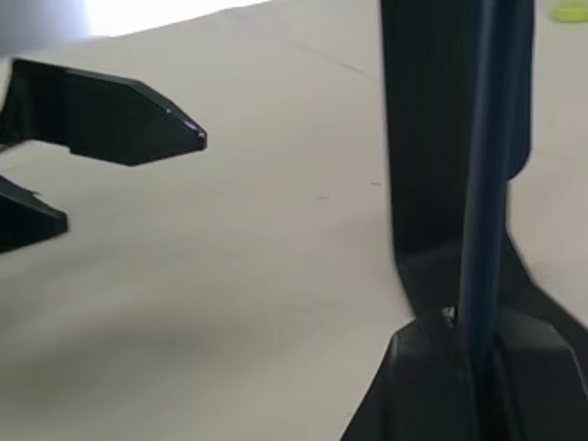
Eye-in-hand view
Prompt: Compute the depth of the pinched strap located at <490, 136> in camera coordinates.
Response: 0.071 meters.

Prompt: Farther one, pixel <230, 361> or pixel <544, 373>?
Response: Pixel <230, 361>.

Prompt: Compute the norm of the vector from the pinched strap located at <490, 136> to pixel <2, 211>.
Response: 0.146 meters.

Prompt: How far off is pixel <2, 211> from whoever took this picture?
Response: 0.184 meters.

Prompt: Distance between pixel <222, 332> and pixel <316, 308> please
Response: 0.037 meters.

